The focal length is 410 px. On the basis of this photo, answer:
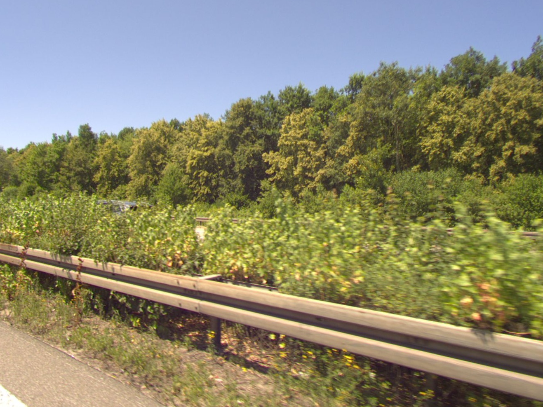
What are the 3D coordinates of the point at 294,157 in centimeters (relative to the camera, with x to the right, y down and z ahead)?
(240, -485, 4506)

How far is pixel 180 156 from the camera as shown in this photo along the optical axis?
52.6 meters

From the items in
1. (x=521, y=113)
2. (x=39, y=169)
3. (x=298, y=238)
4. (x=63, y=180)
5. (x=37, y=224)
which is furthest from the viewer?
(x=63, y=180)

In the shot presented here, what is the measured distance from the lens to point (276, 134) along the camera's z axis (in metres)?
48.0

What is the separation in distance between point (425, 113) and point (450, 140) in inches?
301

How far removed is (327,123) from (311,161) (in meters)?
4.96

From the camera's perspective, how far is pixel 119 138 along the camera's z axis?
70.0 meters

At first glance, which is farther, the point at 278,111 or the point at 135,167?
the point at 135,167

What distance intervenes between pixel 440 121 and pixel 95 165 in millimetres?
52715

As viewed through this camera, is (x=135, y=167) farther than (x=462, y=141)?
Yes

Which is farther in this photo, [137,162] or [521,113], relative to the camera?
[137,162]

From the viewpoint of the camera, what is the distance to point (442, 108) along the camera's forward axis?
3646 cm

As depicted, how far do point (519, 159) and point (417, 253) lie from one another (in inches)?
1347

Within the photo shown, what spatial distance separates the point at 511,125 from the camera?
3252cm

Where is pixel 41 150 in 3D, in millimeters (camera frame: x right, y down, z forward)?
(-44391, -9979, 75351)

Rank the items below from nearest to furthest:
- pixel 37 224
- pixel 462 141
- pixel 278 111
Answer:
pixel 37 224
pixel 462 141
pixel 278 111

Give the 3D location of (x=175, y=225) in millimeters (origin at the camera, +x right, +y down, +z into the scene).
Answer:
(-1506, 337, 6345)

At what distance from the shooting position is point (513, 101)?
32.0m

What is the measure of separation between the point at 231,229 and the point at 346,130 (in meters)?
38.7

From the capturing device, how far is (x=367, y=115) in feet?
134

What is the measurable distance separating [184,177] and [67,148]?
126 ft

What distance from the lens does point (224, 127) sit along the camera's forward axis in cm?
4921

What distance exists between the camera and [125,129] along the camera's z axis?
70.1m
